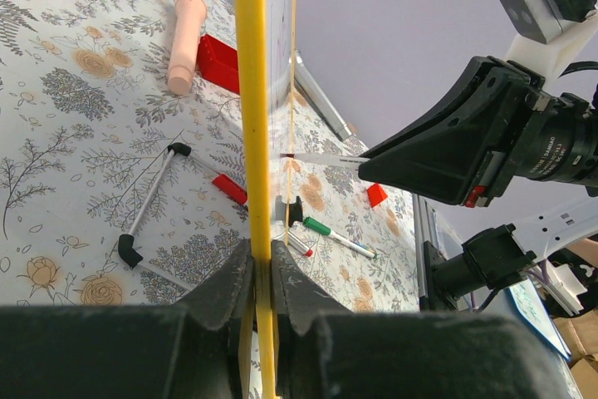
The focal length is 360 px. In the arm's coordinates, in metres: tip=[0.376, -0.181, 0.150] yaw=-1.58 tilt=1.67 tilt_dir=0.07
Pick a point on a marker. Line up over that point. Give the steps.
Marker: pixel (312, 224)
Where the gripper would land: (128, 360)
Gap right in the picture ~ 0.177 m
Gap up in the picture ~ 0.220 m
Picture right, in the arm's axes = (cos(yaw), sin(yaw)) = (cos(-1.58), sin(-1.58)) = (-0.009, -1.000)
Picture up, in the arm's axes = (-sin(yaw), cos(yaw)) = (1.000, -0.009)
Move = gap right * picture right + gap up * picture up = 0.177 * (-0.009, -1.000) + 0.220 * (1.000, -0.009) = (0.218, -0.179) m
New position = tip + move = (0.376, -0.181) + (0.218, -0.179) = (0.594, -0.360) m
Length of the move = sqrt(0.218**2 + (-0.179)**2) = 0.282 m
Lined up before the move (within 0.02 m)? 0.282 >= 0.02, so no
